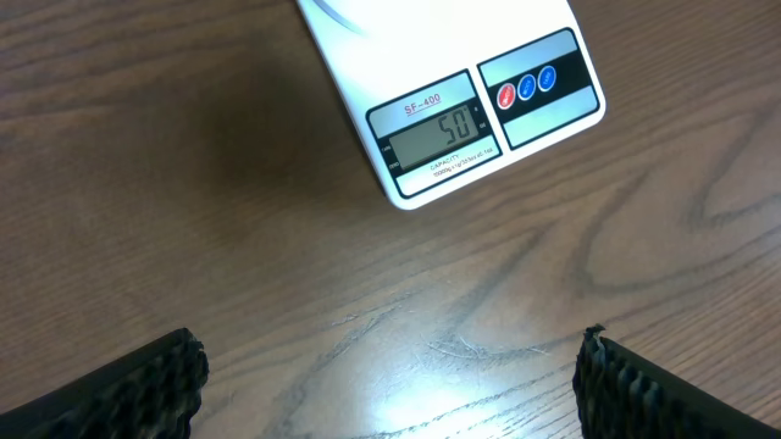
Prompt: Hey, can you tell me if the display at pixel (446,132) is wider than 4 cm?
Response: No

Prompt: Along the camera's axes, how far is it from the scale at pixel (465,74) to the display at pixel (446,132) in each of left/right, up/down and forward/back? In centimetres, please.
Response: 1.2 cm left, 3.4 cm down, 0.1 cm back

